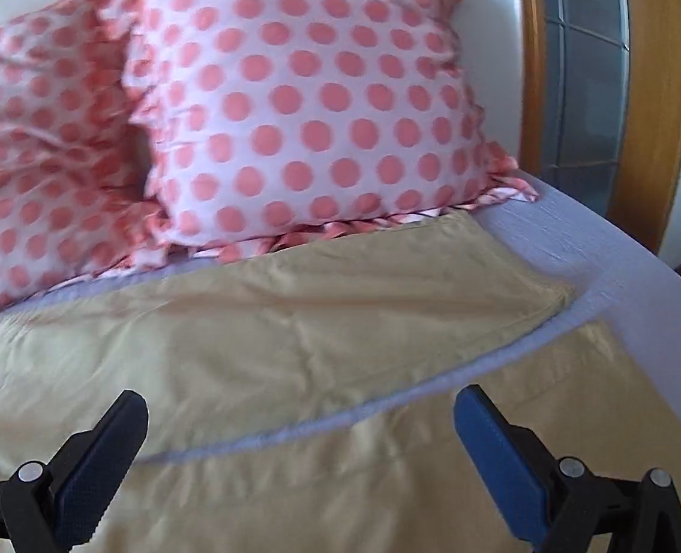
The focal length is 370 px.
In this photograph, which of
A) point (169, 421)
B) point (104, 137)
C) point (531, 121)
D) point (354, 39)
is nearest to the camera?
point (169, 421)

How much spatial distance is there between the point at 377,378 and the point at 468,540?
12.0cm

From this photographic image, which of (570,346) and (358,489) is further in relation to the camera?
(570,346)

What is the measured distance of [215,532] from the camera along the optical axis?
0.484 ft

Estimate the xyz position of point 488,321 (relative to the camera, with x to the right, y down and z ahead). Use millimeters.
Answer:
(113, 33, 265)

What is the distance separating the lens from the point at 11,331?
0.26m

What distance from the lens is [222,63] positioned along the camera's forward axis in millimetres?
286

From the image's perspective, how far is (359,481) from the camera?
176mm

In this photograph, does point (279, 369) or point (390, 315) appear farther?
point (390, 315)

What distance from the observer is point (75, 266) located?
31.6cm

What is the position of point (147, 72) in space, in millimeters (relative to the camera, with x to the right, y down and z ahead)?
(-212, -235, 332)

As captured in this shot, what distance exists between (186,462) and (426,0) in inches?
19.05

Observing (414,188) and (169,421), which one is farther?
(414,188)

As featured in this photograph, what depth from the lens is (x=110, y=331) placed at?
0.863 feet

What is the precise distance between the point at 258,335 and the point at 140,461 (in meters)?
0.12

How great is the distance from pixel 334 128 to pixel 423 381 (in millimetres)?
223

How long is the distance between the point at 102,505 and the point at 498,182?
0.50 m

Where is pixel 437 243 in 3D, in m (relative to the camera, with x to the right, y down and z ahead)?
(0.094, -0.032, 0.351)

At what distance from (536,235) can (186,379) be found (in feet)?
1.23

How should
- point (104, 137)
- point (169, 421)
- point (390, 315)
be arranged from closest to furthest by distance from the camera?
point (169, 421) → point (390, 315) → point (104, 137)

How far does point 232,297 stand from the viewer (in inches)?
11.60

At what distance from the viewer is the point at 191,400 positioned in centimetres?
21.3

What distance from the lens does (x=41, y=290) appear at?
30.2 cm
